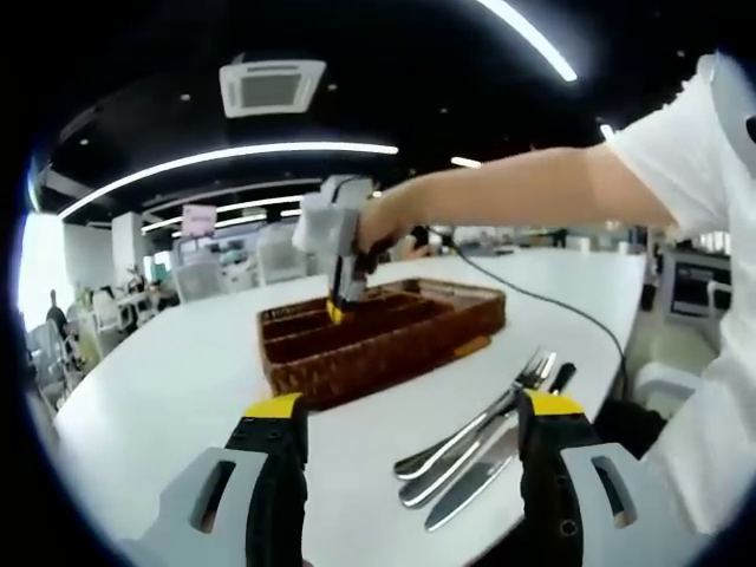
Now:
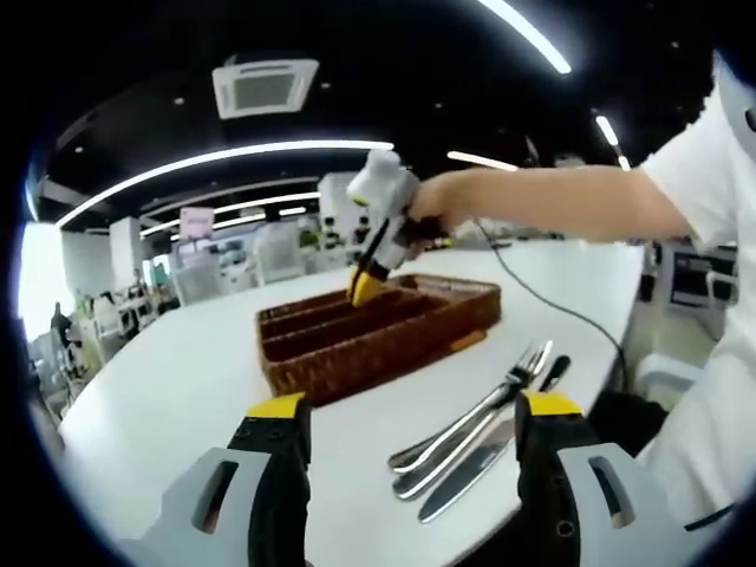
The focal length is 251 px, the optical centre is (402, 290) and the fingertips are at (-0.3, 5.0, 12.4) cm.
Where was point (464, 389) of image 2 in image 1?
[469, 395]
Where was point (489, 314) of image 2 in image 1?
[493, 321]
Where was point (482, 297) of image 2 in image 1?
[487, 303]
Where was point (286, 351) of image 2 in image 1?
[288, 353]
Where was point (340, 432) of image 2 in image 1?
[344, 438]
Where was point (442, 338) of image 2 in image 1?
[447, 343]
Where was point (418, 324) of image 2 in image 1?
[425, 328]
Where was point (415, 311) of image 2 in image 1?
[420, 315]
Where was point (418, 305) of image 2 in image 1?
[424, 309]
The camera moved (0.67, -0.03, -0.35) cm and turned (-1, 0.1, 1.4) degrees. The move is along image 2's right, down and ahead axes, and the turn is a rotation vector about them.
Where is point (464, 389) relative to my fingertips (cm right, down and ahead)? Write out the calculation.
Match in image 1: (469, 395)
Lens distortion: small
With the camera's turn undone = (469, 395) rotated by (1, -0.1, -1.4) degrees = (471, 388)
Parallax in x = 471 - 464 = 7 px, too small to triangulate
Depth by eye ~ 22.2 cm
Right of the camera ~ 5.9 cm
Down from the camera ~ 9.4 cm
Offset = (right, down, depth) - fingertips = (5.9, 9.4, 22.2) - (-0.3, 5.0, 12.4) = (6.2, 4.4, 9.8) cm
If I closed now, would that point be between the fingertips? no
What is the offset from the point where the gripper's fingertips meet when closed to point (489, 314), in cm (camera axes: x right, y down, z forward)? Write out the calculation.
Match in image 1: (493, 321)
Lens distortion: small
With the camera's turn undone = (493, 321) rotated by (1, -0.1, -1.4) degrees = (493, 314)
Parallax in x = 493 - 489 = 4 px, too small to triangulate
Depth by eye ~ 35.5 cm
Right of the camera ~ 12.9 cm
Down from the camera ~ 3.6 cm
Offset = (right, down, depth) - fingertips = (12.9, 3.6, 35.5) - (-0.3, 5.0, 12.4) = (13.2, -1.4, 23.1) cm
If I closed now, would that point be between the fingertips? no
